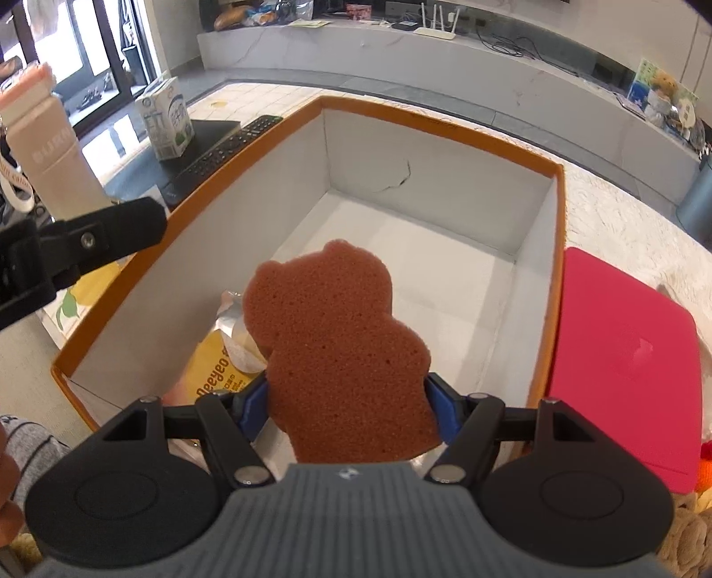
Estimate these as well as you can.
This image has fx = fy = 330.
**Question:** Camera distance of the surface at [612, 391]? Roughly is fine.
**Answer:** 12 cm.

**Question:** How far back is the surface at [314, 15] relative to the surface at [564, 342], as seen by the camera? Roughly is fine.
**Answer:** 131 cm.

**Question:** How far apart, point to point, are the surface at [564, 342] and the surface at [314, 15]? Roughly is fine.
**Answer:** 219 cm.

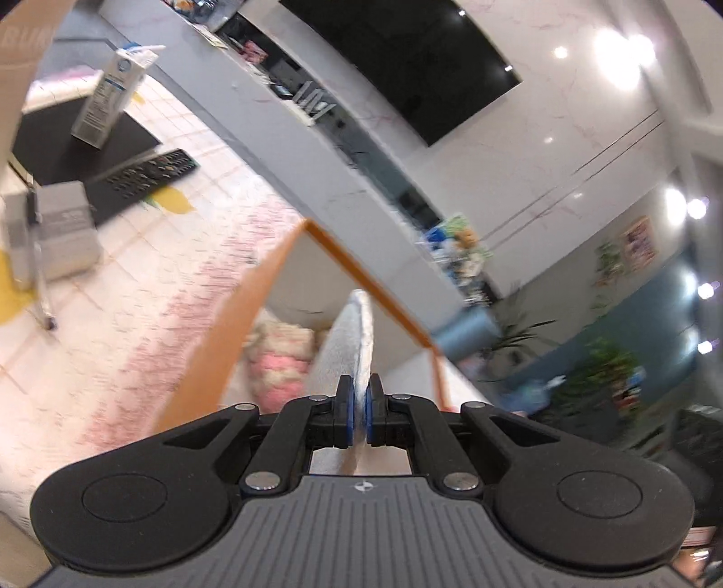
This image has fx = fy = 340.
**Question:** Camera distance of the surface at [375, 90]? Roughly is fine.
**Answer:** 156 cm.

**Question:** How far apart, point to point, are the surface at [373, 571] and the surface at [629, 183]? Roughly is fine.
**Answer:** 262 cm.

